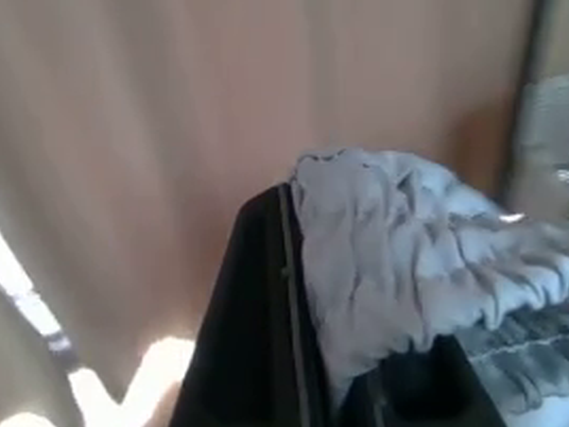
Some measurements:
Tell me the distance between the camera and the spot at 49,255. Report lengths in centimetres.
82

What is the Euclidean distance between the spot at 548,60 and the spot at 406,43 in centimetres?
27

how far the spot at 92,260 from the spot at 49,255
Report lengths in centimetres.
7

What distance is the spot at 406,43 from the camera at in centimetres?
89

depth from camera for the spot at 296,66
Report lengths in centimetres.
78

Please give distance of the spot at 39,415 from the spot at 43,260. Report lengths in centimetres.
31

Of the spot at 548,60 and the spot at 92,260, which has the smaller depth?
spot at 92,260

